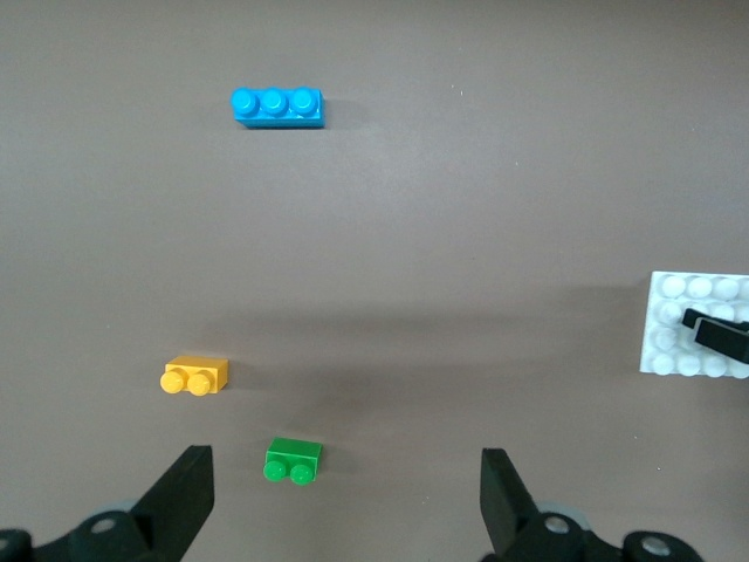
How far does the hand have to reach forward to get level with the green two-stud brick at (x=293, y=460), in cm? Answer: 36.6 centimeters
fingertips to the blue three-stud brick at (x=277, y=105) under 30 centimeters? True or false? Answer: false
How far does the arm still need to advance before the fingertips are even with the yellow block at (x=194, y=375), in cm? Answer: 35.5 centimeters
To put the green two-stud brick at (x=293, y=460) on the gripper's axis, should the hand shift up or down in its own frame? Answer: down
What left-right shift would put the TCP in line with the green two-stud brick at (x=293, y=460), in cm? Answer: left 9.3 centimeters
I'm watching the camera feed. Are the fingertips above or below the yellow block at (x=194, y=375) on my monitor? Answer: below
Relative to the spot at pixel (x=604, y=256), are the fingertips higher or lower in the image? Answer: lower
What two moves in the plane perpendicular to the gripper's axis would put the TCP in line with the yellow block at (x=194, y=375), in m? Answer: left 0.203 meters / down 0.073 meters
